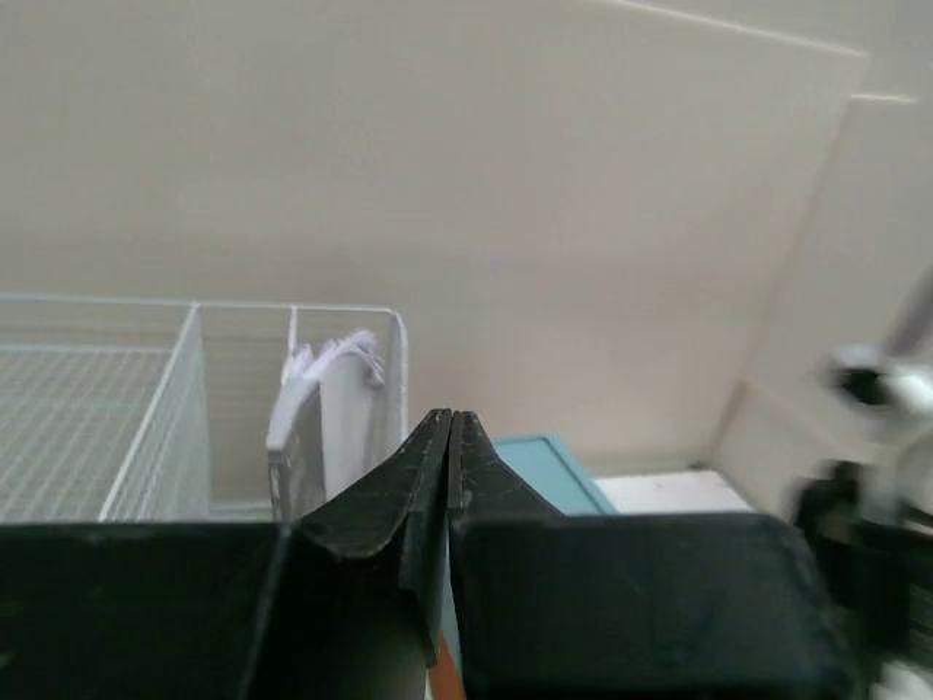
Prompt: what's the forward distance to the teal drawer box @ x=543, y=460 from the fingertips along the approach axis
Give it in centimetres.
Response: 18.5 cm

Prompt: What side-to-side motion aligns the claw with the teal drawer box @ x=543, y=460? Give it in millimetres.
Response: 75 mm to the right

